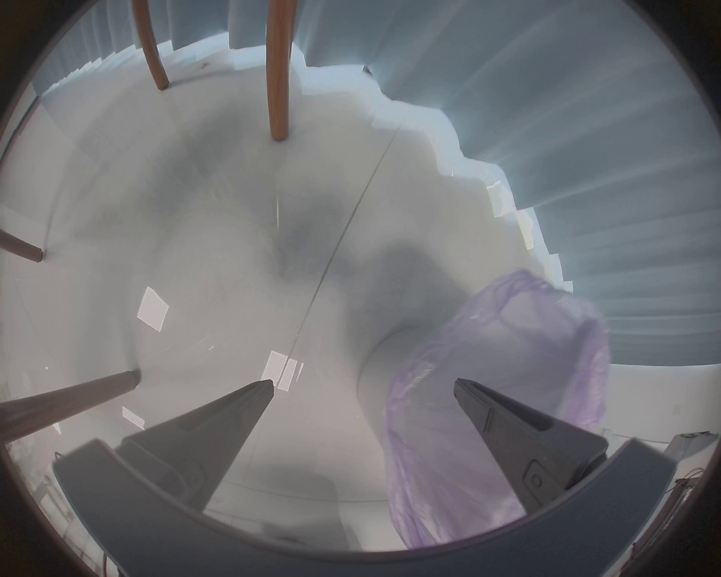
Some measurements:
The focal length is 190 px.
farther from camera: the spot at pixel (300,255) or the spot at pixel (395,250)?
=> spot at pixel (395,250)
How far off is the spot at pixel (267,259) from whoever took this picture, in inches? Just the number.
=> 9.4
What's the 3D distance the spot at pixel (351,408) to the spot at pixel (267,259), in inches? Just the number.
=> 9.6
